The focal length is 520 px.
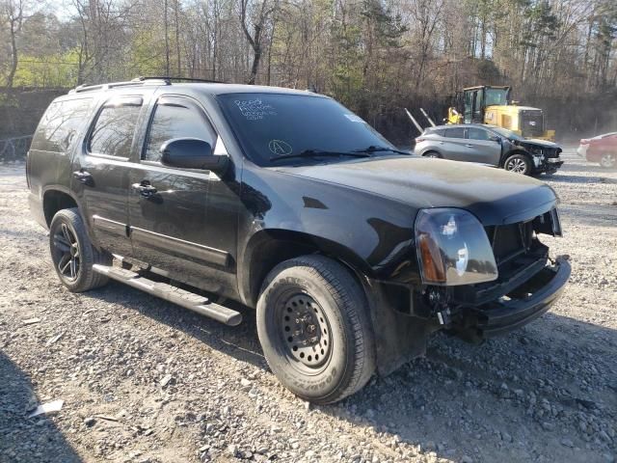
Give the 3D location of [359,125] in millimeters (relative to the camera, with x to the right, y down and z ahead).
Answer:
(438, -914, 4512)

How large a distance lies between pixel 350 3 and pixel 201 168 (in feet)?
112

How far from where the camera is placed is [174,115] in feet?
13.3

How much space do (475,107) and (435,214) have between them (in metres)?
24.4

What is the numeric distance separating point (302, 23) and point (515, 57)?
2589 centimetres

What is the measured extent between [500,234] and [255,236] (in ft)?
5.11

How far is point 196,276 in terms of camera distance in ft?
12.7

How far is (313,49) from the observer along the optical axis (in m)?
31.5

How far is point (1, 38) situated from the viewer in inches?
950

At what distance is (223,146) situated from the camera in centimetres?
359

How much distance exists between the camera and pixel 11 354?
3.88 m

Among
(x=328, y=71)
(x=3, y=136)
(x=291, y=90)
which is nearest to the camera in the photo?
(x=291, y=90)

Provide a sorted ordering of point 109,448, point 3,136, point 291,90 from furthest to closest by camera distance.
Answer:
point 3,136 > point 291,90 > point 109,448

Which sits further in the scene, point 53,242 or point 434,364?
point 53,242

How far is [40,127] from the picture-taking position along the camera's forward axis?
18.8 feet

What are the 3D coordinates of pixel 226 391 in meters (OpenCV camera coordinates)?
(-0.54, 1.04, 3.40)

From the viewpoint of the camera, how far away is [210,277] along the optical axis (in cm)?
377

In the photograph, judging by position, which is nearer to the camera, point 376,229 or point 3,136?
point 376,229

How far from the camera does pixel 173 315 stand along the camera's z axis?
462 cm

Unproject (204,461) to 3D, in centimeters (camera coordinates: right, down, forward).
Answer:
(-54, 120, 272)

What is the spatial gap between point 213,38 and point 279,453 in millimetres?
30347

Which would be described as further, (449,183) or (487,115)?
(487,115)

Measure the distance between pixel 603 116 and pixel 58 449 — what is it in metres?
53.5
